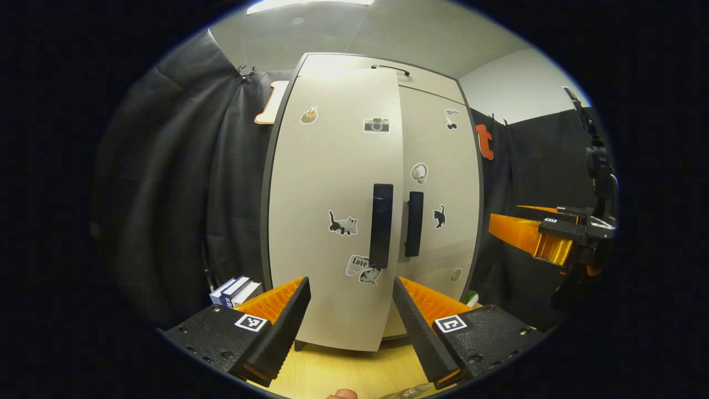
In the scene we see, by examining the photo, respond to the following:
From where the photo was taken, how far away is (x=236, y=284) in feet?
1.333

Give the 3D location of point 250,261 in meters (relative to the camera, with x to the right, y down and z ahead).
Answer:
(-0.445, 0.287, 0.629)

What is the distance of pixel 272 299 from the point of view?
9.5cm

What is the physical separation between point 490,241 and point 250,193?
1.066 meters

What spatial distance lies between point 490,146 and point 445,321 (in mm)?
871

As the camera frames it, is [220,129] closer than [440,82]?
No

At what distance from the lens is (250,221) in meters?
0.641

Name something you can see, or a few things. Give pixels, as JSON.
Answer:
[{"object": "dark vertical handle", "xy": [380, 225]}, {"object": "light wooden tabletop", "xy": [343, 371]}, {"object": "dark stand", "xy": [598, 167]}, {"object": "pale cabinet", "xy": [333, 167]}]

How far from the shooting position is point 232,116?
0.598 m

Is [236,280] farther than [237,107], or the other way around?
[237,107]

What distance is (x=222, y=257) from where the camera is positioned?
0.558m

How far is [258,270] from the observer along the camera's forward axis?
63.8 cm

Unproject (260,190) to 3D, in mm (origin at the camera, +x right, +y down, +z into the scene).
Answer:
(-380, -53, 653)

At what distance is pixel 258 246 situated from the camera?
646 mm

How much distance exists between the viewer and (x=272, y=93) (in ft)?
2.076

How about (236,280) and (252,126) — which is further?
(252,126)

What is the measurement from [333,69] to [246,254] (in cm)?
81.6

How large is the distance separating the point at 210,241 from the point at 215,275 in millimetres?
178
